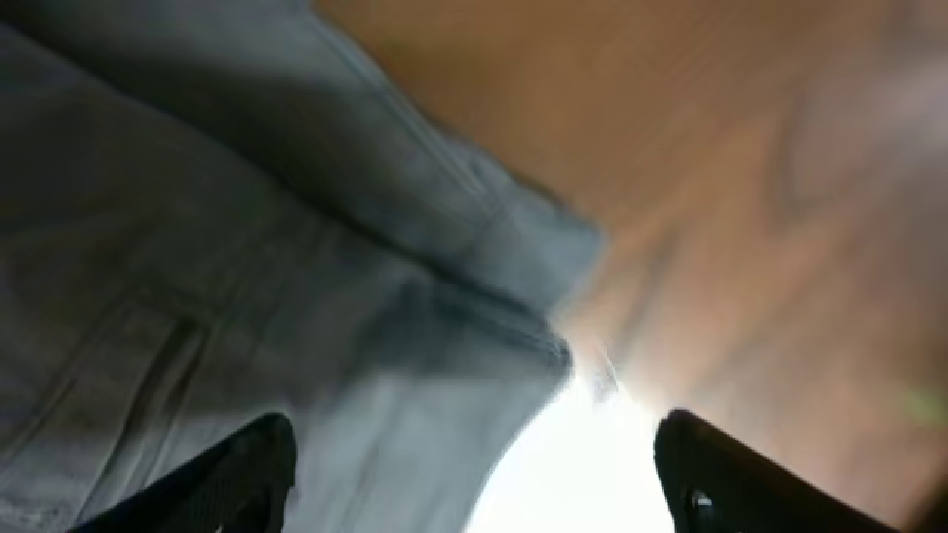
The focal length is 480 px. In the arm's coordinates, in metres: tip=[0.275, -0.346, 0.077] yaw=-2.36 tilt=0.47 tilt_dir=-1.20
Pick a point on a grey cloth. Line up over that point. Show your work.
Grey cloth: pixel (277, 253)
Where the gripper would land: (429, 350)
Offset right in the image ≈ -0.052 m
Offset up in the image ≈ 0.035 m
Image right, in the arm's axes = (cos(yaw), sin(yaw)) = (cos(-2.36), sin(-2.36)) = (-0.710, -0.704)
Image up, in the arm's axes = (-sin(yaw), cos(yaw)) = (0.704, -0.710)
Move = offset right · image right + offset up · image up = -0.052 · (-0.710, -0.704) + 0.035 · (0.704, -0.710) = (0.062, 0.012) m
Target = tip + move = (0.275, -0.346) + (0.062, 0.012) = (0.337, -0.334) m
Length of the move = √(0.062² + 0.012²) = 0.063 m
Already lined up (within 0.02 m)? 0.063 ≥ 0.02, so no
